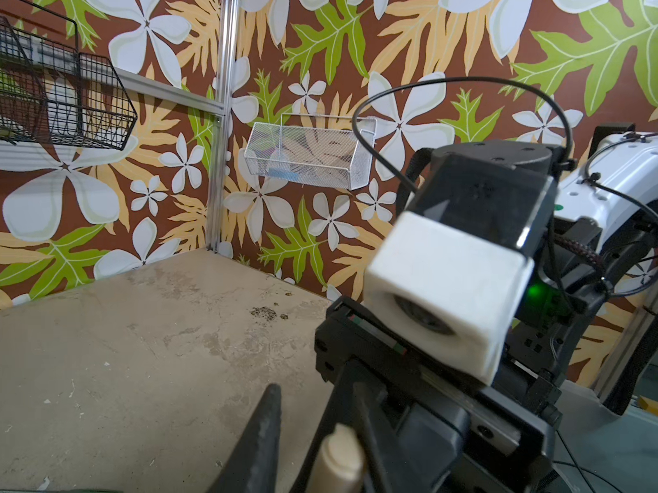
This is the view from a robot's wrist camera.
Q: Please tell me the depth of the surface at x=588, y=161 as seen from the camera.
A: 0.312 metres
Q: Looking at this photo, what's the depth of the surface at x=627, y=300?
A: 0.538 metres
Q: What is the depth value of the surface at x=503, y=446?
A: 0.110 metres
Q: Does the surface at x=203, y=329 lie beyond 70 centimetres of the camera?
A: No
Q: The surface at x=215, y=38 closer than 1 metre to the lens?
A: Yes
